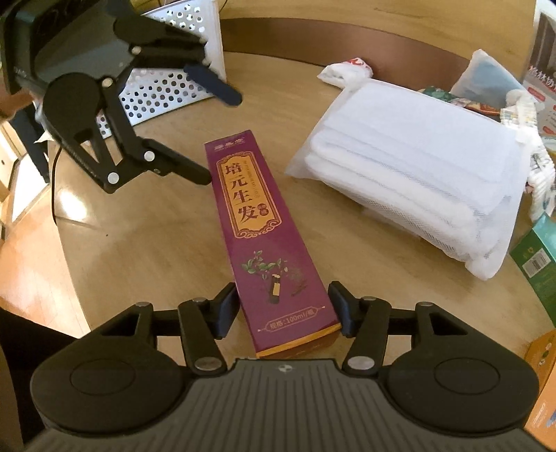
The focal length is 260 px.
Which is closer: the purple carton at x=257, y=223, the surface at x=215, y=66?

The purple carton at x=257, y=223.

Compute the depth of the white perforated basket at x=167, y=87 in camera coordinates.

Approx. 31.1 cm.

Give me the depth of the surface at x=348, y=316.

Approx. 9.6 cm.

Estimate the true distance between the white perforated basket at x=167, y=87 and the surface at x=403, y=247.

Approx. 36.6 cm.

